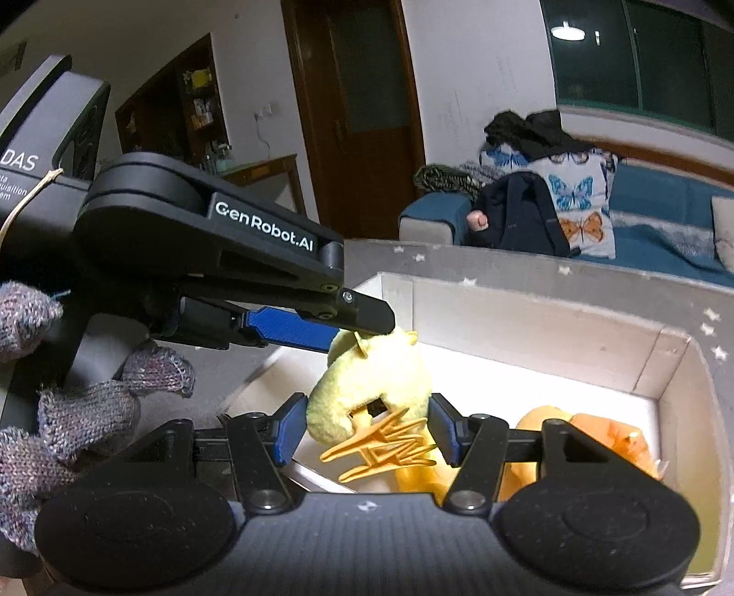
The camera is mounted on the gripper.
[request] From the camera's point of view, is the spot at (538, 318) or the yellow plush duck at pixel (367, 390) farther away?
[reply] the spot at (538, 318)
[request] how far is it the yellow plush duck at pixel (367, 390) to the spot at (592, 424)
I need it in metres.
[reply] approx. 0.122 meters
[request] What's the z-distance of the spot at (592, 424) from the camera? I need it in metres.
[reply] approx. 0.145 meters
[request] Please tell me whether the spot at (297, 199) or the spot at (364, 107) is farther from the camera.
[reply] the spot at (297, 199)
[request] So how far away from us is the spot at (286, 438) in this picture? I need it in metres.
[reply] approx. 0.098 meters
